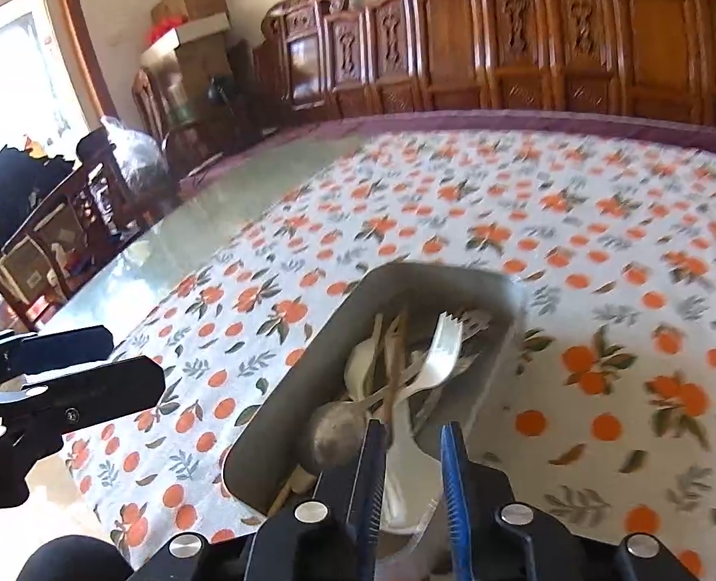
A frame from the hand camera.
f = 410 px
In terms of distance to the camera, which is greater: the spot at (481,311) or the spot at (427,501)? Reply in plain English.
As for the spot at (481,311) and the spot at (427,501), the farther away is the spot at (481,311).
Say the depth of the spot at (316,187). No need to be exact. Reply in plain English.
Measured from the camera, the spot at (316,187) is 26 inches away.
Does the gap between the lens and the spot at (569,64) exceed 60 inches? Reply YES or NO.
NO
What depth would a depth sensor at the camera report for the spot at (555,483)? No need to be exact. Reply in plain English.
The spot at (555,483) has a depth from the camera of 8 inches.
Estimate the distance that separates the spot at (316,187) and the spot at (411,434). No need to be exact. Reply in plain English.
The direct distance between the spot at (316,187) and the spot at (411,434) works out to 20 inches.
